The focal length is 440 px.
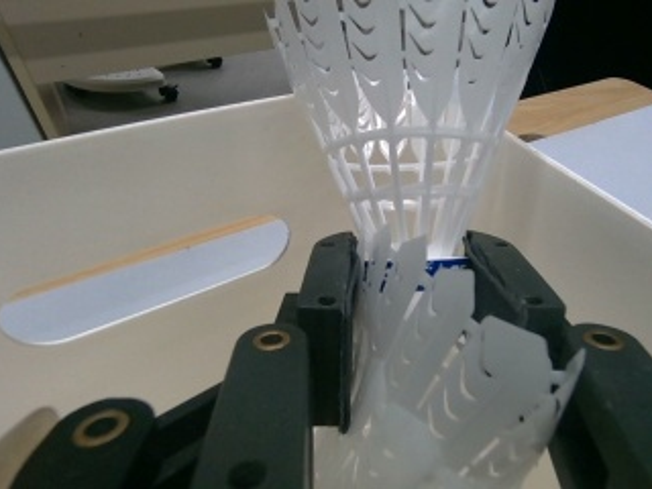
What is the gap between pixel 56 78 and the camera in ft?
3.715

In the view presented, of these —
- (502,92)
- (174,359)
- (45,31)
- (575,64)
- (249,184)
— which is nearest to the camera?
(502,92)

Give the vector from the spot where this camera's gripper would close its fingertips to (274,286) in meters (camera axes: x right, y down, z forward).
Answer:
(-0.038, 0.008, 0.051)

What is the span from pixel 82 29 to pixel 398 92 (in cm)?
125.7

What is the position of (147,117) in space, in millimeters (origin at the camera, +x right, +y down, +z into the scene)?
(-621, -446, 1601)

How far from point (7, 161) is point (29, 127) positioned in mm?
1246

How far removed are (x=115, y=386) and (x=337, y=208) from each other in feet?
0.311

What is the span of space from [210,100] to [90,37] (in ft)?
1.971

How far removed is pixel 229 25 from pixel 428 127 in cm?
130.0

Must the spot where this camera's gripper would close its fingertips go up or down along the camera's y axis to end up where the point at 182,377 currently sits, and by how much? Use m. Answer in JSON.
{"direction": "down", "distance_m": 0.041}

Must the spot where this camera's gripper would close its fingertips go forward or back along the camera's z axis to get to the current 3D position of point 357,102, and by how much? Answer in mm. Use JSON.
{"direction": "back", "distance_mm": 19}

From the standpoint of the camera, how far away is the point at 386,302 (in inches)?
3.36

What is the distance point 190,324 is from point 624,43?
147.7 centimetres

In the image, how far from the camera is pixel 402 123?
0.301 ft

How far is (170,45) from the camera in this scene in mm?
1194

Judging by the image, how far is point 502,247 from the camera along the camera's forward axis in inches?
3.87

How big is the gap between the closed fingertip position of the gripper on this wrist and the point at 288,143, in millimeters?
52

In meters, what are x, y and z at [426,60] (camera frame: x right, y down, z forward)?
(0.020, -0.037, 0.086)

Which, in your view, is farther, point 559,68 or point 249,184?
point 559,68

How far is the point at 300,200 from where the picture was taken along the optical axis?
5.54 inches

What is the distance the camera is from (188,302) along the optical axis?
15.0 centimetres

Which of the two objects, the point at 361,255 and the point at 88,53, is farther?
the point at 88,53

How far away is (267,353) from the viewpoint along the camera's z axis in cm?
6.9

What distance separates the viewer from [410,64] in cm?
8.7

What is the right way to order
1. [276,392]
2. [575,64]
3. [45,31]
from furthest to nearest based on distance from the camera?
[575,64] > [45,31] > [276,392]

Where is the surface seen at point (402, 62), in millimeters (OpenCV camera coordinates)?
(15, -36, 87)

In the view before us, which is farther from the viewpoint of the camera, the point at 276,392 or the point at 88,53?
the point at 88,53
